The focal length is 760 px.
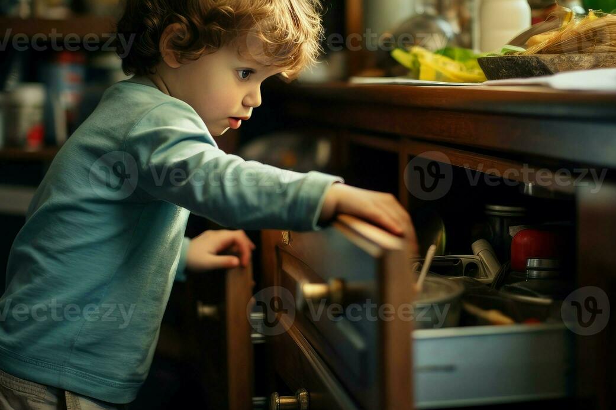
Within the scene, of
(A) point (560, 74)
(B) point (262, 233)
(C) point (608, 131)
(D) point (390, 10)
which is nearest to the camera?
(C) point (608, 131)

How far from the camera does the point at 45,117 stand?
6.19ft

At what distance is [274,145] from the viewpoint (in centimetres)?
187

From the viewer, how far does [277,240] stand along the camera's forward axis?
1.03 metres

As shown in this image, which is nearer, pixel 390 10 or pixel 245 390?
pixel 245 390

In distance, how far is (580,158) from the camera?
2.09ft

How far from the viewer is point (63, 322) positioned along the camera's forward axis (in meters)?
0.99

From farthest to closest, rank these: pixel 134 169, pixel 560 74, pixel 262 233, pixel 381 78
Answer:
pixel 381 78, pixel 262 233, pixel 134 169, pixel 560 74

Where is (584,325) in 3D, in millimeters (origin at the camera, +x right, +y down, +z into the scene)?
(230, 101, 636)

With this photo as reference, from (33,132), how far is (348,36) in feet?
2.60

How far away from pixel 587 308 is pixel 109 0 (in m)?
1.53

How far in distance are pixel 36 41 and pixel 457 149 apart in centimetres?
127

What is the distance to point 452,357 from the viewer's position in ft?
2.07

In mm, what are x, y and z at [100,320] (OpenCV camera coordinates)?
(-271, 151, 1003)

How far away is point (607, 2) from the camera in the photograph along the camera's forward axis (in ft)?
4.07

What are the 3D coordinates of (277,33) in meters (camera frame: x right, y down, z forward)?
(-0.04, -0.23, 1.03)

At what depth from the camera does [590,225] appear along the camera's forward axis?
63 cm

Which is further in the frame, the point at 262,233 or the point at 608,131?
the point at 262,233

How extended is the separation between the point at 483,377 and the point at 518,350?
38 millimetres

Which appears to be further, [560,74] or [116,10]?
[116,10]

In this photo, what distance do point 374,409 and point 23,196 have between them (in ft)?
5.17

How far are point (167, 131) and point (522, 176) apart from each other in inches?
15.2

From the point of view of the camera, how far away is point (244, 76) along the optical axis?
105 centimetres
